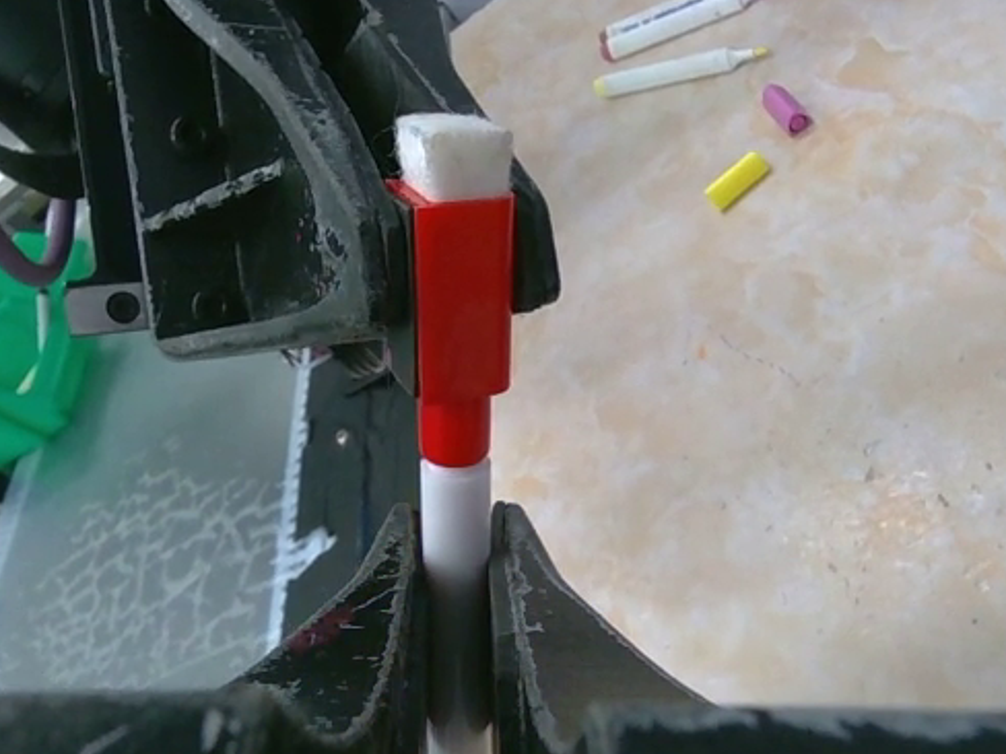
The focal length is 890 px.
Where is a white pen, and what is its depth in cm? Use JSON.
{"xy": [726, 58], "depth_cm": 47.5}
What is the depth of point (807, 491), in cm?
32.9
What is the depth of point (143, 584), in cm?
57.4
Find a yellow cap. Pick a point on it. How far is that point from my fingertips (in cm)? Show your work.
Where the fingertips would meet: pixel (469, 527), depth ≈ 14.9 cm
Yellow cap: pixel (751, 169), depth ≈ 42.2 cm
Forward = object depth − fingertip depth = 42.2 − 14.9 = 27.3 cm
Right of the fingertips ≈ 12.6 cm
Down from the fingertips ≈ -13.1 cm
Straight-line distance = √(forward² + right² + down²) = √(27.3² + 12.6² + (-13.1)²) = 32.8 cm
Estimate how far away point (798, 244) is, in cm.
39.0
